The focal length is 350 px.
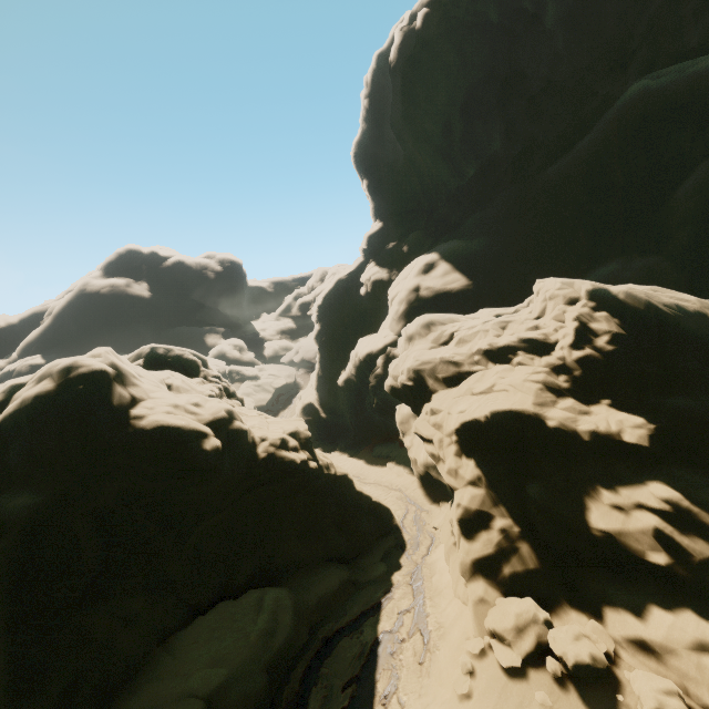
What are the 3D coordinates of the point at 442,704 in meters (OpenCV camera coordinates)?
(2.34, 9.28, 9.41)

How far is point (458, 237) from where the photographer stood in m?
35.1

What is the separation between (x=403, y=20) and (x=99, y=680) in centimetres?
5033

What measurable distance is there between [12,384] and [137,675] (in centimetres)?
901

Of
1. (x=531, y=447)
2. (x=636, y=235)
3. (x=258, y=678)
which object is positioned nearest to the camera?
(x=258, y=678)

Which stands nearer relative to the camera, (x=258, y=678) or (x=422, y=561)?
(x=258, y=678)

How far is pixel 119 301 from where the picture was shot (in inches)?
2931

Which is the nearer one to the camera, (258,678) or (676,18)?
(258,678)

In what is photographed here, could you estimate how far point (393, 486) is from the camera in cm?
2622

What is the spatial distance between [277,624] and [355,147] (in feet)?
152

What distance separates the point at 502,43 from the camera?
31422mm

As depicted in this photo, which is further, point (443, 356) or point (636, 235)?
point (636, 235)

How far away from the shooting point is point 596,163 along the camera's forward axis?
2716cm

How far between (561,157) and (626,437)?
28592 millimetres

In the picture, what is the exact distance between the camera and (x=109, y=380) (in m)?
10.6

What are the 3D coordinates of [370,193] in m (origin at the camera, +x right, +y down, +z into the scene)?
(1.97, -19.78, 43.50)

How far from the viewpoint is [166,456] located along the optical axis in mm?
10336

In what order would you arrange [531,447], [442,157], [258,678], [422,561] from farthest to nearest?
1. [442,157]
2. [422,561]
3. [531,447]
4. [258,678]

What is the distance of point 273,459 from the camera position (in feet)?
47.1

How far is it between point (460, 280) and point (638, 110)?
55.8ft

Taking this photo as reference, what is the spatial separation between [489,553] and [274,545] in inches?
346

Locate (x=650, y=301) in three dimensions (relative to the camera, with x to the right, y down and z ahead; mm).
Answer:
(11311, -2009, 13531)

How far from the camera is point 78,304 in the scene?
2896 inches
